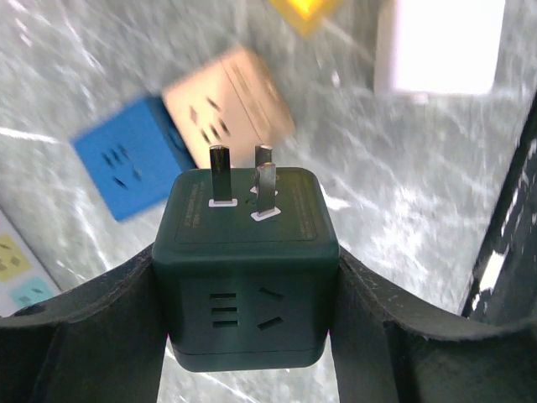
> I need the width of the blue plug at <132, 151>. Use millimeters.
roughly 59 millimeters
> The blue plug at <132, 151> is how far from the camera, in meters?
roughly 0.209 meters
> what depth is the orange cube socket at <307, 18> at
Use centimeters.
roughly 20.1 centimeters
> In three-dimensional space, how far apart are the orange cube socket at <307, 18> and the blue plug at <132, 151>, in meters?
roughly 0.125 meters
